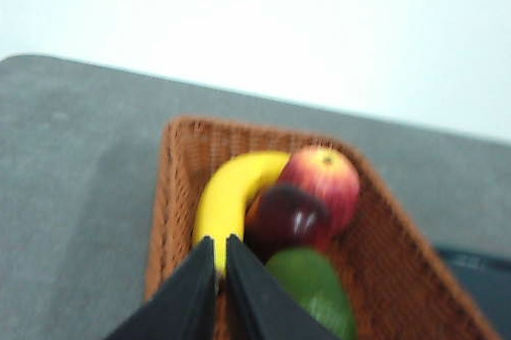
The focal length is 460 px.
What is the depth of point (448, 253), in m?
0.43
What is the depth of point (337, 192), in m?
0.36
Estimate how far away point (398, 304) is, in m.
0.31
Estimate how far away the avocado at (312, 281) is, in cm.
26.1
